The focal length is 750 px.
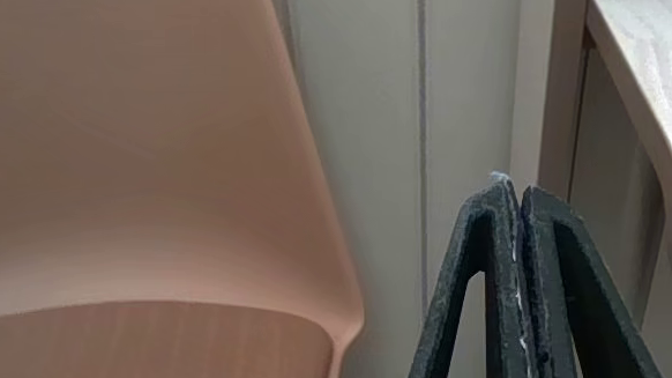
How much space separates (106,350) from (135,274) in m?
0.098

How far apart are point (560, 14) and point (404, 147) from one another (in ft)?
1.096

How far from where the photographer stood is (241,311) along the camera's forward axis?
63.7 cm

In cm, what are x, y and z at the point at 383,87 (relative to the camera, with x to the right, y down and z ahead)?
(4.6, -9.3, 69.3)

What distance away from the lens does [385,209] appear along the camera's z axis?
30.51 inches

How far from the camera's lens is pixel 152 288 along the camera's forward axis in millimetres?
685

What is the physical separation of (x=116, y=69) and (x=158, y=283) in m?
0.188

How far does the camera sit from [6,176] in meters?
0.662

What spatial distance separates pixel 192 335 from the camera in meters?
0.608

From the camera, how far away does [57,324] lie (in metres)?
0.637

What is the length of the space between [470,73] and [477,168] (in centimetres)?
10.1

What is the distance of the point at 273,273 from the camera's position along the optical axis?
0.658 meters

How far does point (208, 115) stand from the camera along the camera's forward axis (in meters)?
0.615

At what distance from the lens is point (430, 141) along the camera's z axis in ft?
2.361

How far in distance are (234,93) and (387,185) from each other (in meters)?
0.215

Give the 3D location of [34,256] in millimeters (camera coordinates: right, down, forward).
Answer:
(-257, 59, 692)

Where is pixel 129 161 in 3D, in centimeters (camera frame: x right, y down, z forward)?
(-16.6, -2.2, 65.2)

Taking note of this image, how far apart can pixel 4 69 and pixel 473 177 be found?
409 millimetres
